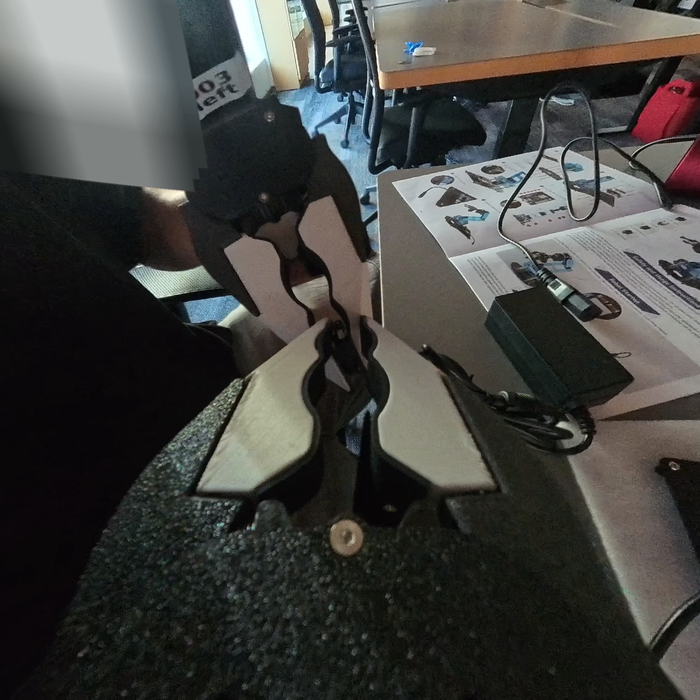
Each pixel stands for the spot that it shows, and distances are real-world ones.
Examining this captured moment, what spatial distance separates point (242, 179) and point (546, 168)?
0.485 m

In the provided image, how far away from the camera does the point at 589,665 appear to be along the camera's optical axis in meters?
0.038

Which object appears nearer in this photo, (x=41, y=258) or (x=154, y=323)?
(x=41, y=258)

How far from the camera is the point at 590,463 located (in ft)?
0.633

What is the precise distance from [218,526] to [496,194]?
48.5cm

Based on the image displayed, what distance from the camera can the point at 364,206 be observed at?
183.4 centimetres

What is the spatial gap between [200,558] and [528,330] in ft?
0.798

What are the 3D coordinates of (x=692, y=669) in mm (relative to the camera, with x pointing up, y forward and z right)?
(-148, 135, 158)

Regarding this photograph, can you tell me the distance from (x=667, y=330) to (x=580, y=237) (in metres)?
0.136

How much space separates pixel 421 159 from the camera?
4.159 feet

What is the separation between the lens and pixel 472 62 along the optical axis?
0.668 metres

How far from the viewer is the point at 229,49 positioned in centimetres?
11.7

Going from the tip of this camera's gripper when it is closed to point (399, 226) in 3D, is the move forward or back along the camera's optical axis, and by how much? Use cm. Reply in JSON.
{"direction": "forward", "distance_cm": 23.6}

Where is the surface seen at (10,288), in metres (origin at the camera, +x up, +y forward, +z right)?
(0.032, 0.151, -0.175)

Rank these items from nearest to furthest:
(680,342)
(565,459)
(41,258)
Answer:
(41,258) < (565,459) < (680,342)

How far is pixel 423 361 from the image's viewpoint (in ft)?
0.334

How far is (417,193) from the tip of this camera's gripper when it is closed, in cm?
36.6

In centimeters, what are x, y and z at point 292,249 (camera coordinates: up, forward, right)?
(6.4, 18.5, -3.6)

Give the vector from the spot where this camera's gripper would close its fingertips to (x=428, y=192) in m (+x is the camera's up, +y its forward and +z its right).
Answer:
(0.216, 0.279, 0.117)

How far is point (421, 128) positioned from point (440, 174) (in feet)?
2.862

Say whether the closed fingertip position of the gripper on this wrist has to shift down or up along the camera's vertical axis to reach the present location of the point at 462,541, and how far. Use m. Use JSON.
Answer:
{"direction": "down", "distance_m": 0.048}

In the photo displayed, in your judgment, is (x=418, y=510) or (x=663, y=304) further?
(x=663, y=304)

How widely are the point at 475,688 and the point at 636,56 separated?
1107 mm

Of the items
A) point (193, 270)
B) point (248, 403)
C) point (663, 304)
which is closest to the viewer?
point (248, 403)

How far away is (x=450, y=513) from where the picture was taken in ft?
0.198

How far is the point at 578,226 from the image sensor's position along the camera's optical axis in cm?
34.3
